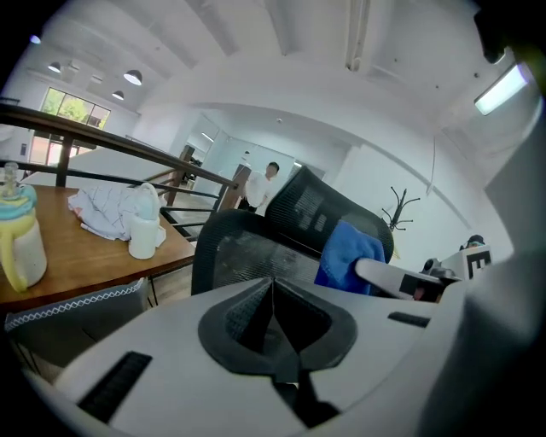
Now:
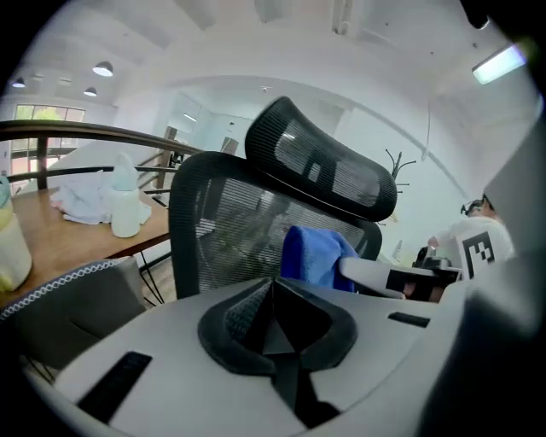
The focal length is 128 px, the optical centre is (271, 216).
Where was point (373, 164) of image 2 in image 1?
[372, 216]
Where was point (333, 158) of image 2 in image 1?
[338, 215]
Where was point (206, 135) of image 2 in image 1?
[222, 159]
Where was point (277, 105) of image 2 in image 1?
[297, 177]
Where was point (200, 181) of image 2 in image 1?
[225, 234]
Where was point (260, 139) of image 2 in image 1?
[280, 208]
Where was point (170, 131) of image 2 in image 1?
[188, 149]
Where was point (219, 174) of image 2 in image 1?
[241, 229]
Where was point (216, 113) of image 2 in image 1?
[232, 138]
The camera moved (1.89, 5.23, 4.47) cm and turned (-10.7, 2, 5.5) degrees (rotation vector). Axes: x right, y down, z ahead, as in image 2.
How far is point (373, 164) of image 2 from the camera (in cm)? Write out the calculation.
Same point in image 1: (372, 216)
Lens distortion: too large to triangulate
Depth ≈ 26.1 cm
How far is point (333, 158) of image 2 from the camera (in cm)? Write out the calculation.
Same point in image 1: (338, 215)
Lens distortion: too large to triangulate
Depth ≈ 24.4 cm
